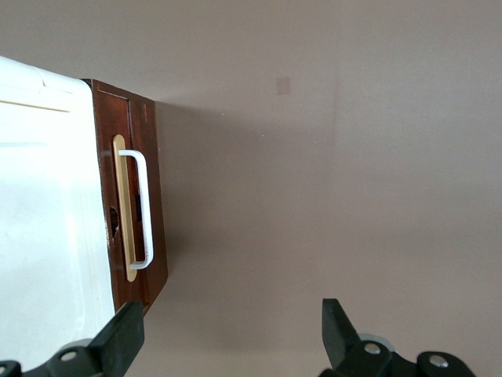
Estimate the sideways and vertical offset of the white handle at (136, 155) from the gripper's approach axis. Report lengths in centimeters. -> left by 14.2 centimeters; up by 6.1 centimeters
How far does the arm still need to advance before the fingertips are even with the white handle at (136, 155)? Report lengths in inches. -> 10.1 inches
